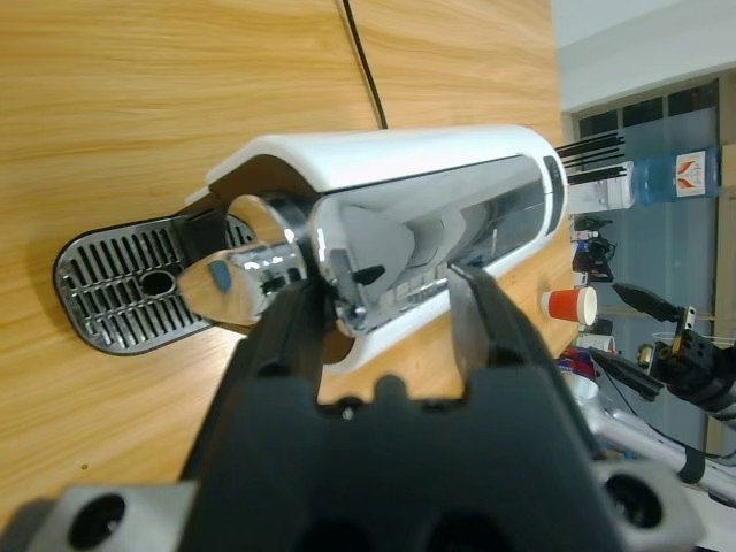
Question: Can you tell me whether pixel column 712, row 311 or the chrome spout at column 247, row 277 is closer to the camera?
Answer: the chrome spout at column 247, row 277

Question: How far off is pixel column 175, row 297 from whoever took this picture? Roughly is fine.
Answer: ~24 cm

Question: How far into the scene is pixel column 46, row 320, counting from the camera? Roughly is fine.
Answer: ~22 cm

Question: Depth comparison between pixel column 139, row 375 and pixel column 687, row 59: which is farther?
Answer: pixel column 687, row 59

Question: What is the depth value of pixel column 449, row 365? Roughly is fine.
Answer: ~54 cm

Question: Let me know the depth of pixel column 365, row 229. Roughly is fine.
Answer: ~13 cm

